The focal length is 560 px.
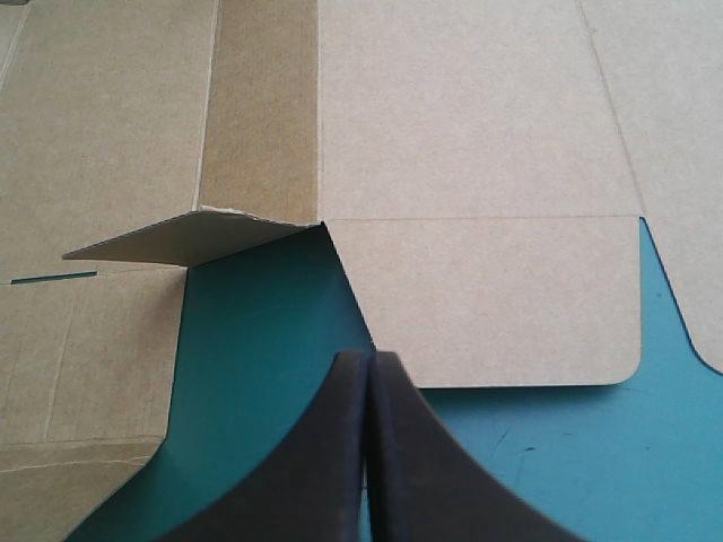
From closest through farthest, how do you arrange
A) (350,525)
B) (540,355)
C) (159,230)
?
(350,525), (159,230), (540,355)

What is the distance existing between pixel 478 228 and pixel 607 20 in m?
0.187

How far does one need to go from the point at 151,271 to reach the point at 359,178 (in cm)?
14.1

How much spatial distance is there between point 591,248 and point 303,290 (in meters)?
0.166

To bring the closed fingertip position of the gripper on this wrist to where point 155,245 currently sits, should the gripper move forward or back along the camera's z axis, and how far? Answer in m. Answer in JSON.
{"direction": "forward", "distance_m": 0.128}

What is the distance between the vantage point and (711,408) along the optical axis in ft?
0.886

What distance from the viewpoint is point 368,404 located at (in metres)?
0.099

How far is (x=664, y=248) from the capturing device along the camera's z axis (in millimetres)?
310

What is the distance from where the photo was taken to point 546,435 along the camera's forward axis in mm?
275

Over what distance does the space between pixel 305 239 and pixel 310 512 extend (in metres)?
0.281

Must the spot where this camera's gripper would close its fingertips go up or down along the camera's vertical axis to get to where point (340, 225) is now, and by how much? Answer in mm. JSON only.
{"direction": "up", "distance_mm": 44}

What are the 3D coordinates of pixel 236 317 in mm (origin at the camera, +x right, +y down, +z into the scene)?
(-72, 42, 323)

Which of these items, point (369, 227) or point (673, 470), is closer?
point (673, 470)

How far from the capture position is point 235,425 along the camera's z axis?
29.5 cm

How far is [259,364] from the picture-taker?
0.308m

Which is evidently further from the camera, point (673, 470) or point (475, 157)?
point (475, 157)

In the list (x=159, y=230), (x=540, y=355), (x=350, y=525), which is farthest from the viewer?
(x=540, y=355)

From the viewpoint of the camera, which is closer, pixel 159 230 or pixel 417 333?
pixel 159 230

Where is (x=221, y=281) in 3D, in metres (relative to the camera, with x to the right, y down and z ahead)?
(-0.083, 0.022, 0.336)

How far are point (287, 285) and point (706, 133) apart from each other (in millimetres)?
267

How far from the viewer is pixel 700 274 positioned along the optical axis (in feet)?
0.984

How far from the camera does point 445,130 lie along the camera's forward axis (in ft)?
1.216

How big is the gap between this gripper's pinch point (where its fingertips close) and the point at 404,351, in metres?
0.183

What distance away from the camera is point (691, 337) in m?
0.286

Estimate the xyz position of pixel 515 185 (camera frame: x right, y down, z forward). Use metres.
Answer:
(0.095, -0.036, 0.343)

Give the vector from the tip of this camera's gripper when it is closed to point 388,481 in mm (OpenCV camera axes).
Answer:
(2, -1, -48)

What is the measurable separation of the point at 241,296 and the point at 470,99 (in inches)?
7.88
